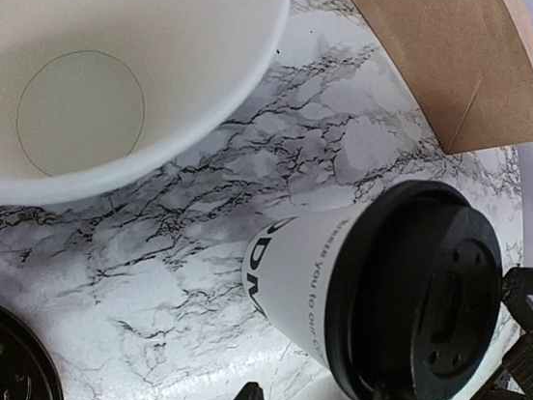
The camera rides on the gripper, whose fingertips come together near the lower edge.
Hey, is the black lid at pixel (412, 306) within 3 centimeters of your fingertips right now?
no
